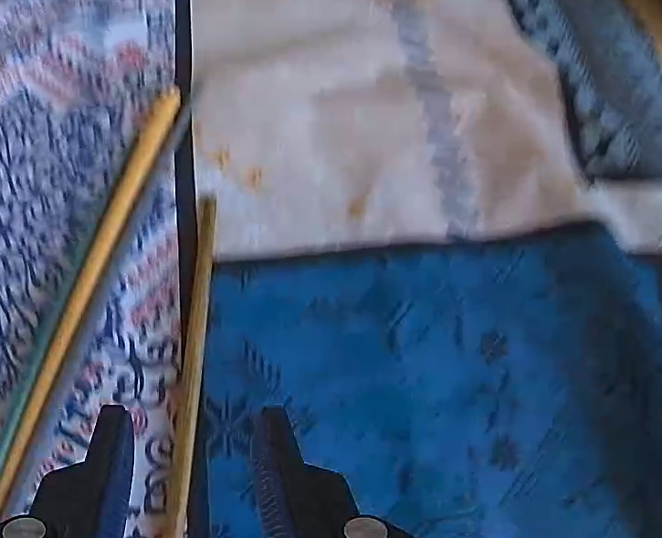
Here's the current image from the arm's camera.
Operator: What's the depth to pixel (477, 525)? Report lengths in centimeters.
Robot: about 17.2 centimeters
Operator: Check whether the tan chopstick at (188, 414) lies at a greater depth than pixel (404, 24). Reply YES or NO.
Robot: NO
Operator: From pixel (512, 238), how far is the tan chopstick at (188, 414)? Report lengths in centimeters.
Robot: about 13.3 centimeters
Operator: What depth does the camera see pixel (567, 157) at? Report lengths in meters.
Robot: about 0.216 meters
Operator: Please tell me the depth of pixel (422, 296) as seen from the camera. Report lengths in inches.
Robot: about 7.8 inches
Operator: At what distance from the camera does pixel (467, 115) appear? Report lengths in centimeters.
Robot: about 22.3 centimeters
